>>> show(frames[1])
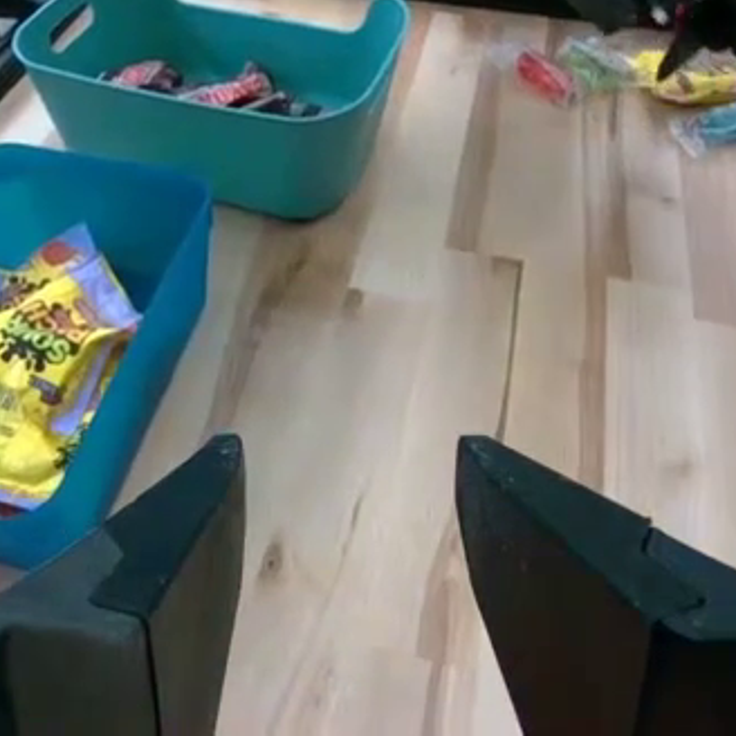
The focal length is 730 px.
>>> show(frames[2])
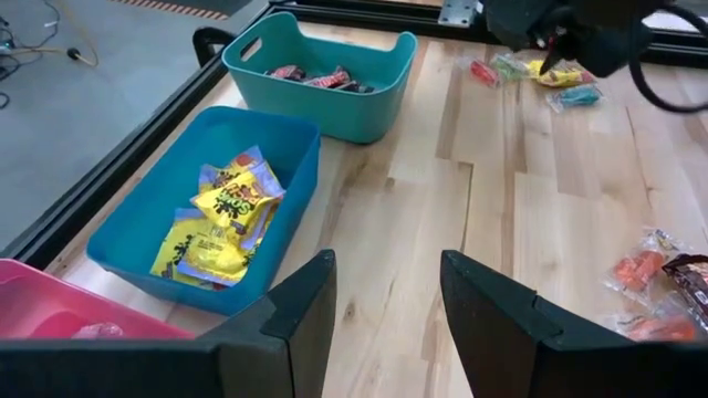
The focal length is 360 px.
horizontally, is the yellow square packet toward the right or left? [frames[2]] Left
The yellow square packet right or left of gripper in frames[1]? Left
